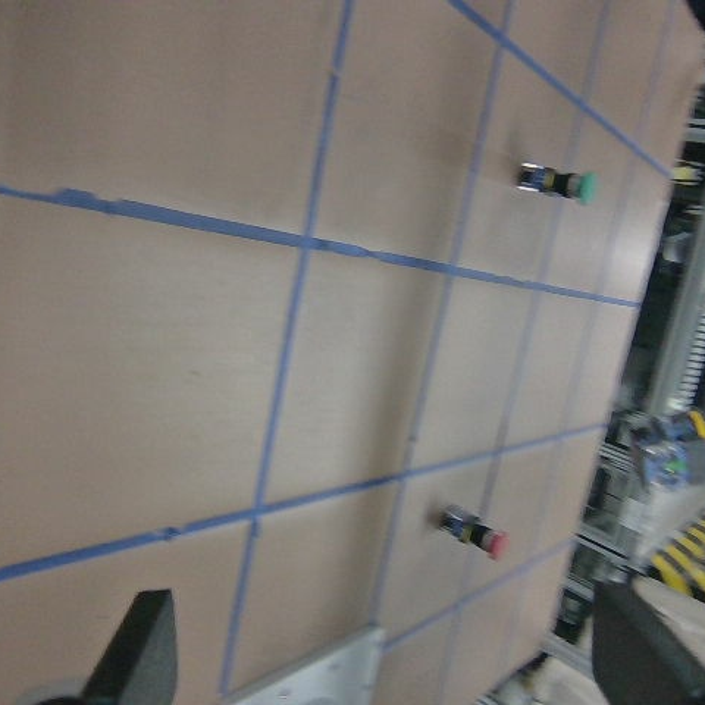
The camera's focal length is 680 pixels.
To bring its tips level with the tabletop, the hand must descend 30.5 cm.
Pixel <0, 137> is 0.0 cm above the tabletop.
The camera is 37.7 cm above the tabletop.
